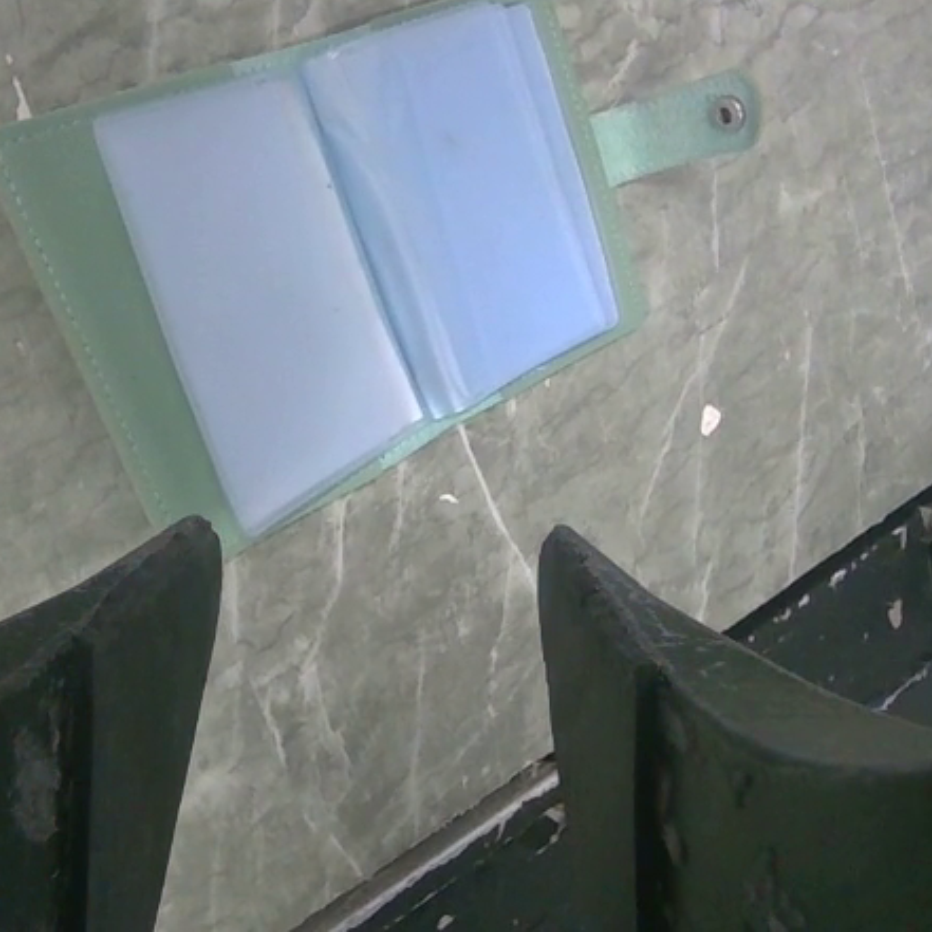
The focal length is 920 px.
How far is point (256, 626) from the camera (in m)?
0.229
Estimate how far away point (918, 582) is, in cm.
36.8
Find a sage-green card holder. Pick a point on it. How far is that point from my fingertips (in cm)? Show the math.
Where the fingertips would meet: pixel (376, 538), depth ≈ 14.9 cm
Sage-green card holder: pixel (320, 233), depth ≈ 21.1 cm
Ahead = object depth − fingertip depth = 21.1 − 14.9 = 6.2 cm
Right of the fingertips ≈ -1.6 cm
Down from the fingertips ≈ -6.3 cm
Distance = √(ahead² + right² + down²) = √(6.2² + (-1.6)² + (-6.3)²) = 9.0 cm
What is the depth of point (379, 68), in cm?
21.6
